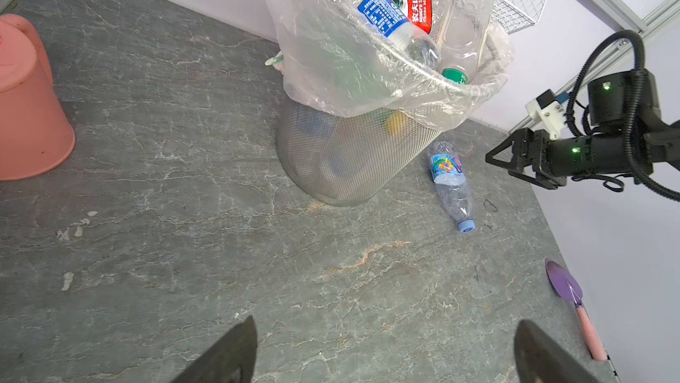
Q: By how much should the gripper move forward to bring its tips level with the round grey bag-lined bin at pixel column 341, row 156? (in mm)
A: 288 mm
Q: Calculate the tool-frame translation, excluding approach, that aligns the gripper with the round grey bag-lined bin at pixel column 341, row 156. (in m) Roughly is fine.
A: left by 0.05 m, down by 0.05 m
